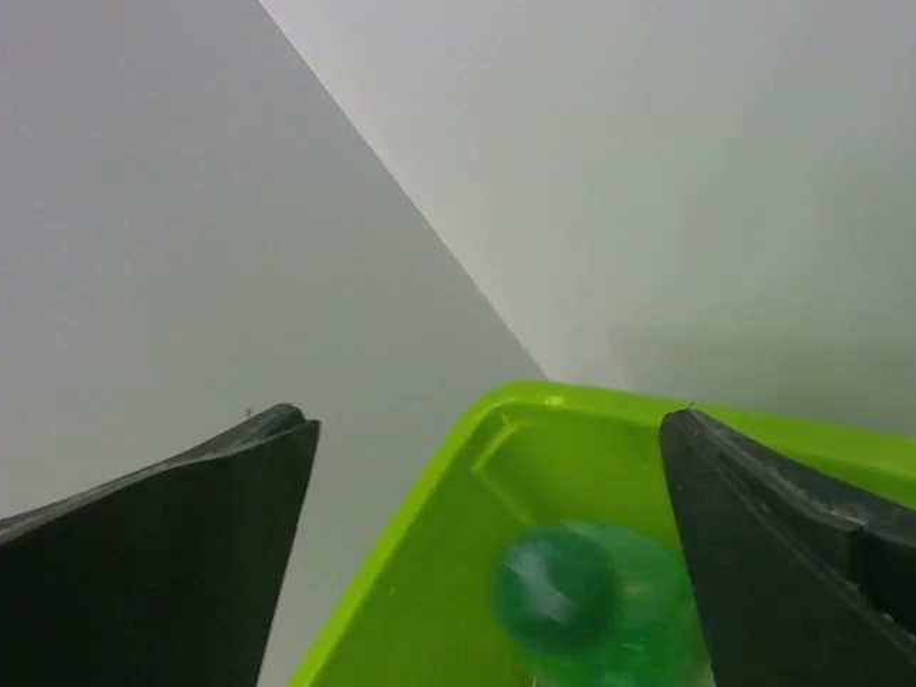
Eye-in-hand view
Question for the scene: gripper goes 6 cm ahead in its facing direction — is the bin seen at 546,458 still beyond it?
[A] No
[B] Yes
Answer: [B]
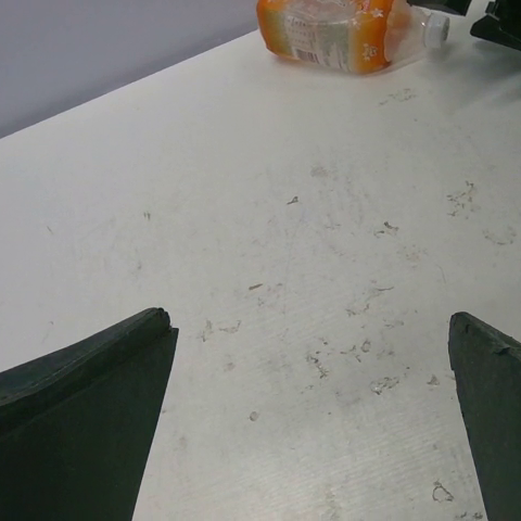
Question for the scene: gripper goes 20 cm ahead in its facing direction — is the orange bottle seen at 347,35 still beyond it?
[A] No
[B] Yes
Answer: [B]
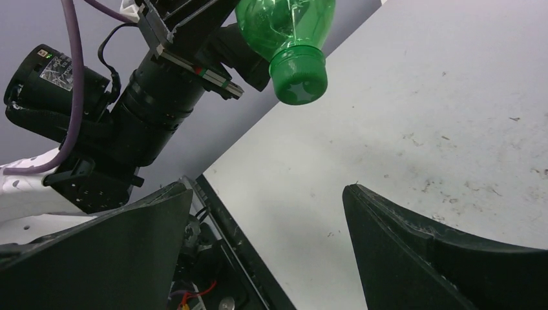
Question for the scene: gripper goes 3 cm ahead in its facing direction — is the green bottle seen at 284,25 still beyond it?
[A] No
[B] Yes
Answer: [B]
